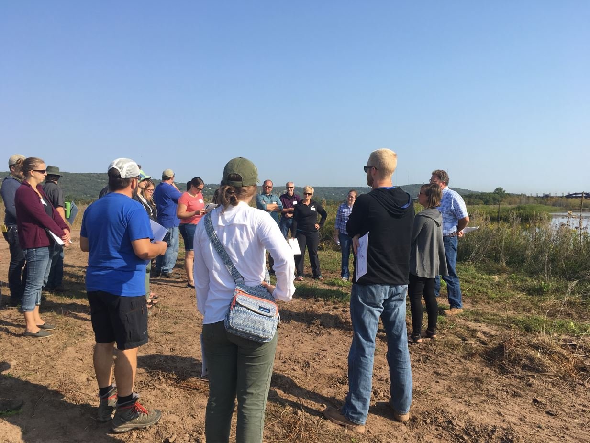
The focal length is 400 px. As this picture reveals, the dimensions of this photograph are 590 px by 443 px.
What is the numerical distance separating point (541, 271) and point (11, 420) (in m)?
8.82

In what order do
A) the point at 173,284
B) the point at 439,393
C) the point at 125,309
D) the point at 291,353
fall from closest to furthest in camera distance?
the point at 125,309
the point at 439,393
the point at 291,353
the point at 173,284

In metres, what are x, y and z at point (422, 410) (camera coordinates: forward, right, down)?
(3.36, 1.07, 1.59)

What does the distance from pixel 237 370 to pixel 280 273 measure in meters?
0.60

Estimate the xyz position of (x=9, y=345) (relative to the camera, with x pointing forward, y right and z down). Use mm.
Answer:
(4316, -3074, 1336)

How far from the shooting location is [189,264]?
6766mm

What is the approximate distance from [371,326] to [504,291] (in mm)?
5055

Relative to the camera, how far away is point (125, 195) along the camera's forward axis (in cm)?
291

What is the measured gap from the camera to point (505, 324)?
5.32 meters

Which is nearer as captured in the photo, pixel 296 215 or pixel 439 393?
pixel 439 393

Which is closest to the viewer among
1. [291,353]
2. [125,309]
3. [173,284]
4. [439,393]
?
[125,309]

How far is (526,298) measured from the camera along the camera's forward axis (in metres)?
6.57

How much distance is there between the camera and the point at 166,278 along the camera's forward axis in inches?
303

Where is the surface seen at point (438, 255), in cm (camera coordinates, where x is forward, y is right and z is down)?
(467, 167, 39)

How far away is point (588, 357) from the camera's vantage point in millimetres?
4348

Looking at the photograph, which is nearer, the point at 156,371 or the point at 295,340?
the point at 156,371

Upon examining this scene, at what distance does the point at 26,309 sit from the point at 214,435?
11.2ft

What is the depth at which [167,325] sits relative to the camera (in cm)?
520

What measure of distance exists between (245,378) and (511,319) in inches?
181

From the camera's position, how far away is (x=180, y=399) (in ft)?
11.4

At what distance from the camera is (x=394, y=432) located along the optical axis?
10.1 feet

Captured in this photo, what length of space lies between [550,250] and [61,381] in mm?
9197

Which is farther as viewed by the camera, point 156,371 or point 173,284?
point 173,284
